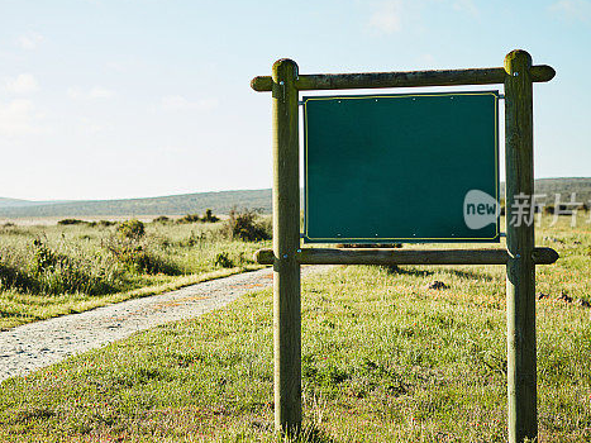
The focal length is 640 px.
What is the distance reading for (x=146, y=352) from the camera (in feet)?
29.0

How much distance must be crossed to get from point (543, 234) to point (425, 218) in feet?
116

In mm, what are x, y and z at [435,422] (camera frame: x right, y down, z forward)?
(1333, 1919, 6294)

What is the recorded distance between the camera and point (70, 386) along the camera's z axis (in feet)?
23.6

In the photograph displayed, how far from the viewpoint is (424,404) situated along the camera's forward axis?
690cm

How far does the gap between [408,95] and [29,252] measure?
16501mm

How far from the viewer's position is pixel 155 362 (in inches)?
326

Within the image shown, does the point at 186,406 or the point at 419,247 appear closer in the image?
the point at 419,247

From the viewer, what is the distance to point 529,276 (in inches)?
208

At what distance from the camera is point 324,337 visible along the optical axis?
981cm

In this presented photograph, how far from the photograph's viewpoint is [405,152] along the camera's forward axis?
5483 mm

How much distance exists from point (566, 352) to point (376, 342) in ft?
8.34

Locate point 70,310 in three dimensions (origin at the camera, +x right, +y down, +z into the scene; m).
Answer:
(-4.98, 1.98, 13.75)

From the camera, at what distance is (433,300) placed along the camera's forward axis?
13477mm

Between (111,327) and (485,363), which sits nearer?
(485,363)

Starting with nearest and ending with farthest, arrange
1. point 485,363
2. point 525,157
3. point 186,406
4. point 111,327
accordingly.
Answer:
point 525,157 < point 186,406 < point 485,363 < point 111,327

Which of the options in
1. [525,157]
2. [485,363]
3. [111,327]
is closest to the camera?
[525,157]

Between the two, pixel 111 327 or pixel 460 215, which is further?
pixel 111 327

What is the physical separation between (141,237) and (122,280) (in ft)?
38.8

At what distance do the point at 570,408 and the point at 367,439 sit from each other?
261cm

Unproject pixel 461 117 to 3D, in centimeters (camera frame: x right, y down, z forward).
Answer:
(137, -87, 544)

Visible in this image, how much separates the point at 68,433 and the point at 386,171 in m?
3.69

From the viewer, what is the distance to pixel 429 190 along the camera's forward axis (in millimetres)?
5468
